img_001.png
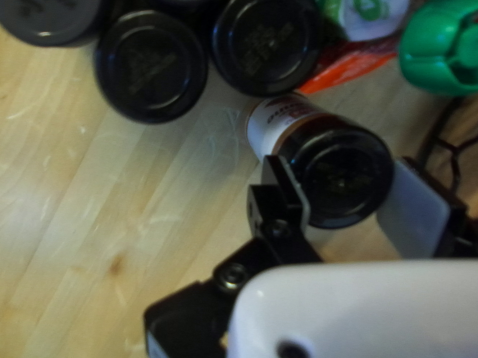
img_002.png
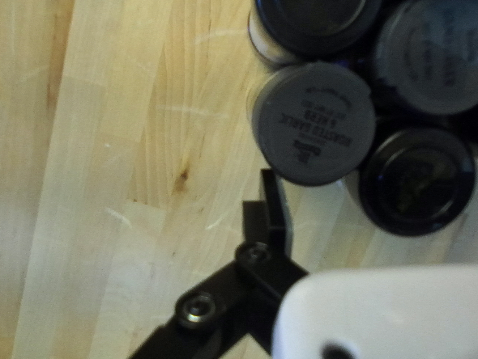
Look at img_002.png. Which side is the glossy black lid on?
right
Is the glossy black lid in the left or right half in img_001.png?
left
